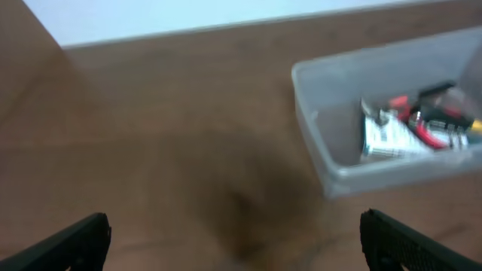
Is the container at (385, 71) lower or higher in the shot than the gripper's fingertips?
Higher
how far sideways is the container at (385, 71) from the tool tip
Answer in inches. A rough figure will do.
Right 9 in
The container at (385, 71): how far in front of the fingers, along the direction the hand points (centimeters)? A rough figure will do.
32 cm
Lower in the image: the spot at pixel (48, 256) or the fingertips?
The spot at pixel (48, 256)
